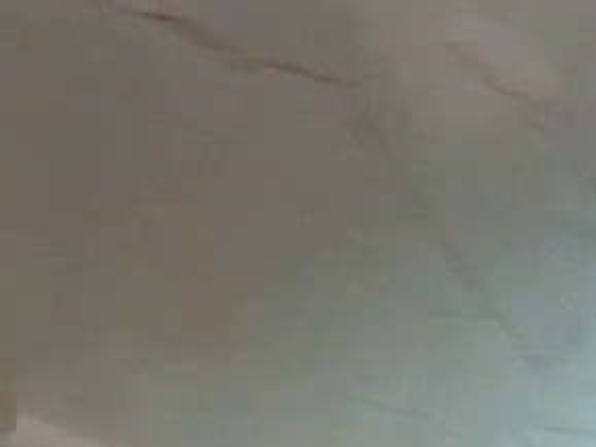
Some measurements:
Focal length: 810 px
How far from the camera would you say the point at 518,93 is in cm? 11.6cm
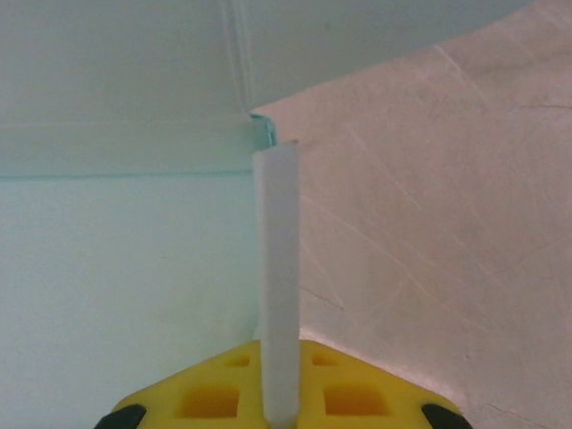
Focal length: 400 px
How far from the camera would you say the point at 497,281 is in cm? 11.8cm
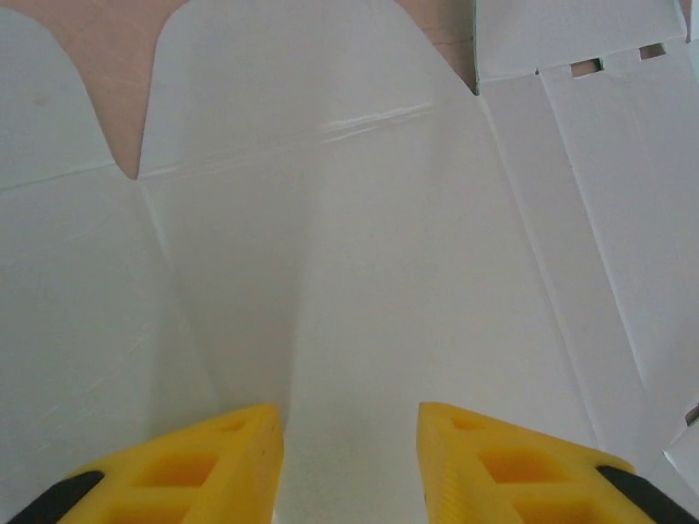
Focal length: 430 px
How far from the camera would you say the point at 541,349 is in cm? 13.9cm
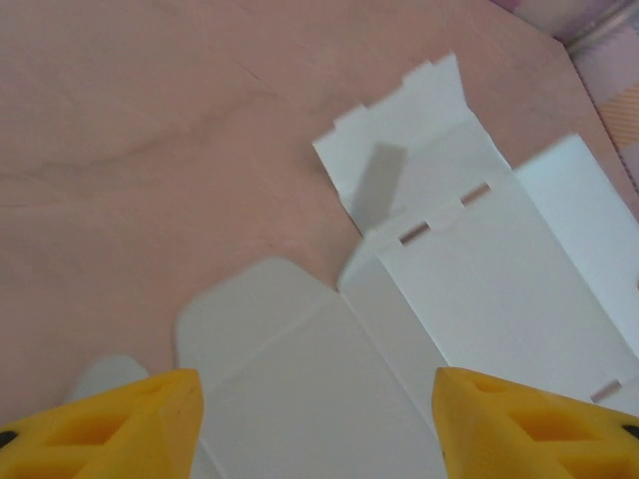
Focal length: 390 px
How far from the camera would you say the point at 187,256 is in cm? 18.1cm
